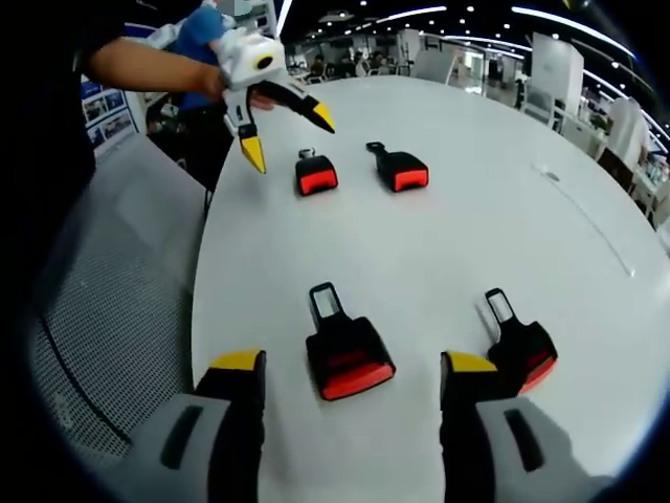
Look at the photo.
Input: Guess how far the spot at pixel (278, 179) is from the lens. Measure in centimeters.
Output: 31.6 centimeters.
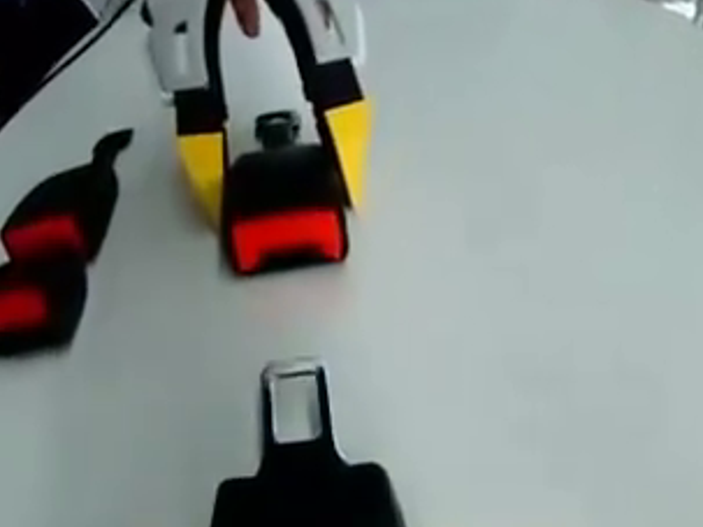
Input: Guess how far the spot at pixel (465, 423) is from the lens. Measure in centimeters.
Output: 15.0 centimeters.
